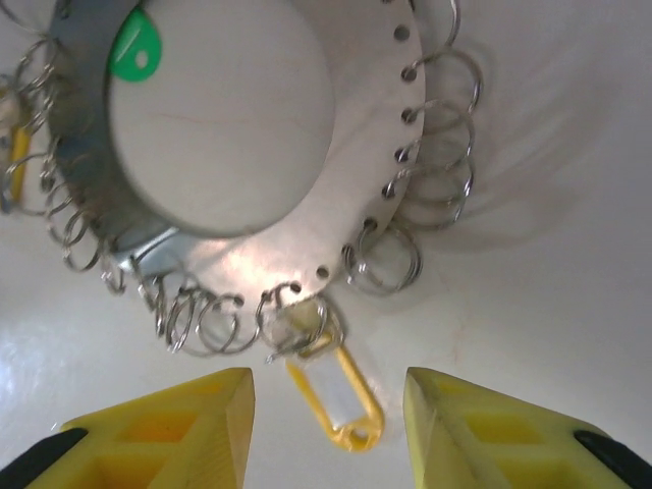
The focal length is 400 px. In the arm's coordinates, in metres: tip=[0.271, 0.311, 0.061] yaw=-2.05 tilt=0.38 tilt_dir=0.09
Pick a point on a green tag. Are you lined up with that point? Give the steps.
Green tag: pixel (134, 61)
Spot straight below the gripper: (356, 322)
Offset right in the picture ≈ -0.079 m
Offset up in the picture ≈ 0.090 m
Picture right, in the arm's axes = (cos(yaw), sin(yaw)) = (cos(-2.05), sin(-2.05)) = (-0.461, -0.887)
Picture up, in the arm's axes = (-sin(yaw), cos(yaw)) = (0.887, -0.461)
Move = offset right × picture right + offset up × picture up = -0.079 × (-0.461, -0.887) + 0.090 × (0.887, -0.461) = (0.116, 0.029) m
Goal = tip + move = (0.271, 0.311) + (0.116, 0.029) = (0.387, 0.340) m
Length of the move = √(0.116² + 0.029²) = 0.120 m
Lined up (within 0.02 m)? 0.120 ≥ 0.02, so no
